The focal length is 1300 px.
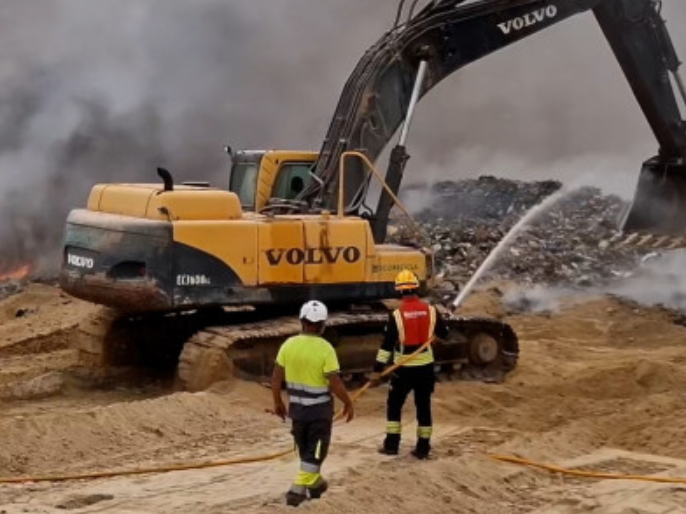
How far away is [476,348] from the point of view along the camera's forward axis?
13439mm

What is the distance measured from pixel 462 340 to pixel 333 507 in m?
5.52

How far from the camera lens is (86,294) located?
40.2ft

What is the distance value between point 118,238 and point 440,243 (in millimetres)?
10405

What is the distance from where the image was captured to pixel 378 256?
1265 cm

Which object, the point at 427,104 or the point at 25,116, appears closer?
the point at 25,116

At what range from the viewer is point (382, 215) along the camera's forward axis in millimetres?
13170

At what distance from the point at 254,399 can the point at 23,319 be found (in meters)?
6.84

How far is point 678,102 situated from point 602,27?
4.06 ft

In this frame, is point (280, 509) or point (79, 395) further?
point (79, 395)

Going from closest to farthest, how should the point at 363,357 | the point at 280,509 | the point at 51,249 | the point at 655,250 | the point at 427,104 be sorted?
the point at 280,509, the point at 363,357, the point at 655,250, the point at 51,249, the point at 427,104

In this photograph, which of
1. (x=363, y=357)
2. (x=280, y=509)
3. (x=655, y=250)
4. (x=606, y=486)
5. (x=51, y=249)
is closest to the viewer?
(x=280, y=509)

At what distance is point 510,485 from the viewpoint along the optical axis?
30.5 feet

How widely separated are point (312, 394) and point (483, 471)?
1.87 metres

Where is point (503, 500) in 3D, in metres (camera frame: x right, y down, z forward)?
(1.09, 1.67, 9.00)

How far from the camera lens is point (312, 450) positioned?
8169 mm

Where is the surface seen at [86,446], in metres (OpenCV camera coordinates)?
(-2.04, 1.51, 10.27)

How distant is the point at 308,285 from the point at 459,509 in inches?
163

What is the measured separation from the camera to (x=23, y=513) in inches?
319

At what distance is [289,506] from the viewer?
7994 mm

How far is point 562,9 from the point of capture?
45.8 ft

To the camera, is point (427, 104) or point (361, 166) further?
point (427, 104)

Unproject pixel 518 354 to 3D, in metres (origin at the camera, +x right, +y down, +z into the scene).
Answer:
(1.88, 1.04, 14.13)
